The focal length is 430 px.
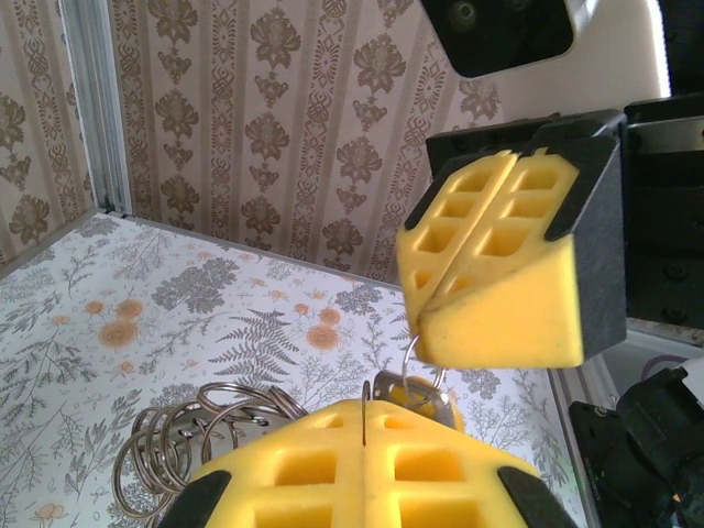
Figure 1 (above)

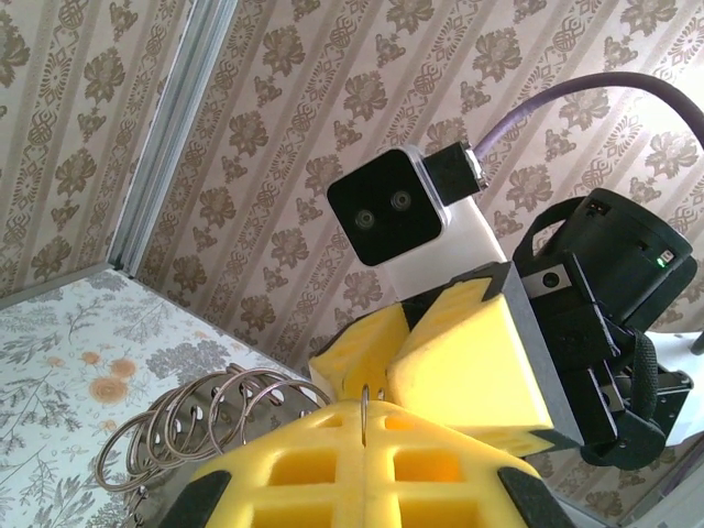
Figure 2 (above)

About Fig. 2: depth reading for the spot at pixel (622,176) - 615 mm.
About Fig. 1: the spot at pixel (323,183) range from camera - 662 mm.
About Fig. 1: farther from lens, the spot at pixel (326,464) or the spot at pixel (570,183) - The spot at pixel (570,183).
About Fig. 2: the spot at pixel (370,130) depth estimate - 653 mm.
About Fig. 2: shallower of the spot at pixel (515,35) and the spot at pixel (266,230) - The spot at pixel (515,35).
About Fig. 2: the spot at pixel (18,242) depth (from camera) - 540 mm.
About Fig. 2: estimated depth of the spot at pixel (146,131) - 666 mm.
